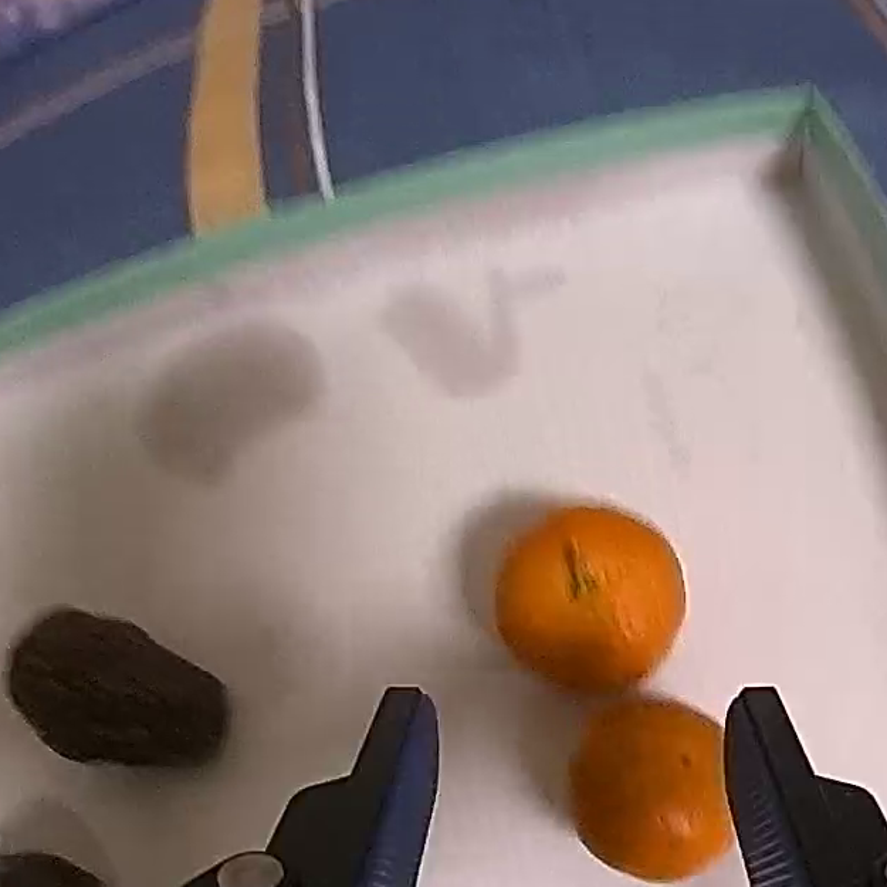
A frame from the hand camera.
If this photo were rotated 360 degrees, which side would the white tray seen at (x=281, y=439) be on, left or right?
Left
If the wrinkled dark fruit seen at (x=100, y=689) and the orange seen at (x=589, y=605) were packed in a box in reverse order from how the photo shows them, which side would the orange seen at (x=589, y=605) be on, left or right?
Left
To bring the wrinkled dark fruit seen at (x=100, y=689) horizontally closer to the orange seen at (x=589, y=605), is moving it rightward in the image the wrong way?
No
